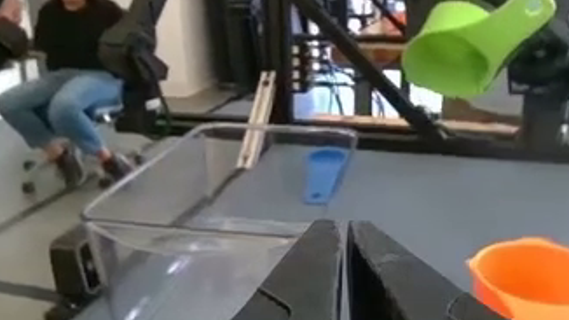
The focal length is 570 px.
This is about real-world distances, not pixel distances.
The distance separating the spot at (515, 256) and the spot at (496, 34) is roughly 17.1 centimeters.
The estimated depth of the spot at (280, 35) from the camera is 81.7 centimeters.
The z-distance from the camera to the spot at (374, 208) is 61.7 centimeters.
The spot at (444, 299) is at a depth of 7.2 centimeters.
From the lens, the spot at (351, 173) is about 71.4 centimeters away.
